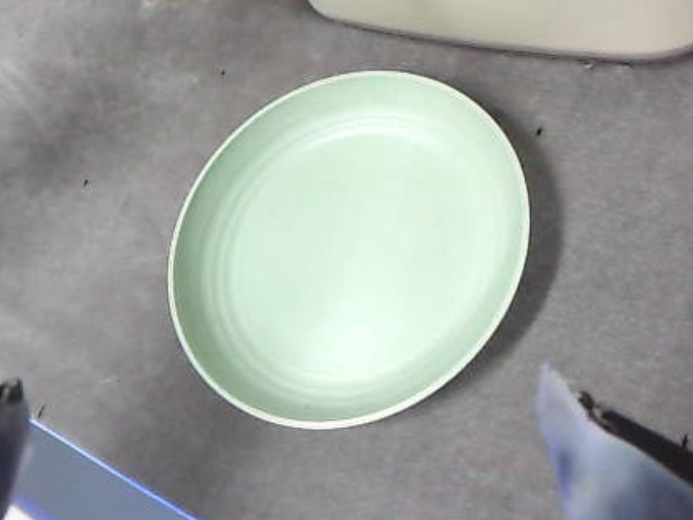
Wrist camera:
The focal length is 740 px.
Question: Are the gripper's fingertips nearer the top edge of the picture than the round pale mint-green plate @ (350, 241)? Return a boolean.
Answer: False

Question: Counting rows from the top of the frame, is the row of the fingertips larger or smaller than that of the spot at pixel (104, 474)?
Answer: Smaller

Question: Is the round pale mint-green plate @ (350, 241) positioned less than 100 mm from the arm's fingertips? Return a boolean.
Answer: False

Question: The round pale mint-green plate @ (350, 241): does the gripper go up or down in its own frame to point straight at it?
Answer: Down

